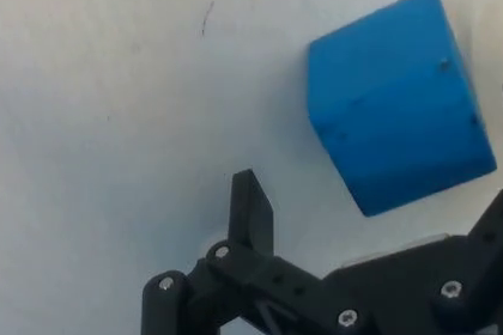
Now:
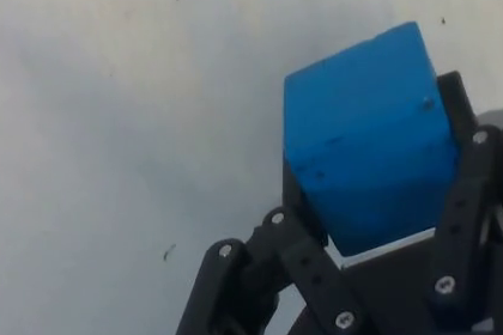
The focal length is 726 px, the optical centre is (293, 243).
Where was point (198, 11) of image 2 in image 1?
[227, 48]
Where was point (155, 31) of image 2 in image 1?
[168, 70]
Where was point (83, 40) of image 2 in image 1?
[73, 75]
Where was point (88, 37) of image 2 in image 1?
[80, 73]
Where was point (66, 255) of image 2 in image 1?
[33, 320]
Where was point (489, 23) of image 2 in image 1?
out of view
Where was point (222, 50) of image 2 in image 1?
[252, 97]
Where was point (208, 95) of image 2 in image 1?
[229, 148]
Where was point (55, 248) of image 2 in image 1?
[20, 312]
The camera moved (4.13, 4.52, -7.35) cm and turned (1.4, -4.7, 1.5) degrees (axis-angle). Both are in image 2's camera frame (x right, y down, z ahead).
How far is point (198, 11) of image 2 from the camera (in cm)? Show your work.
In image 1: (227, 48)
Lens distortion: small
With the camera's turn undone = (227, 48) rotated by (-1.4, 4.7, -1.5) degrees = (282, 69)
Disparity in x = 282 − 198 = 84 px
Pixels from centre = 282 − 293 = -11 px
Depth = (focal length × move right − pixels from centre × move ahead) / disparity = (726 × 4.13 − (-11) × (-7.35)) / 84 = (2998.38 − 80.85) / 84 = 2917.53 / 84 = 34.7 cm
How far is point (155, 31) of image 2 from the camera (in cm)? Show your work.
In image 1: (168, 70)
Lens distortion: small
With the camera's turn undone = (168, 70) rotated by (-1.4, 4.7, -1.5) degrees = (225, 93)
Disparity in x = 225 − 155 = 70 px
Pixels from centre = 225 − 293 = -68 px
Depth = (focal length × move right − pixels from centre × move ahead) / disparity = (726 × 4.13 − (-68) × (-7.35)) / 70 = (2998.38 − 499.8) / 70 = 2498.58 / 70 = 35.7 cm
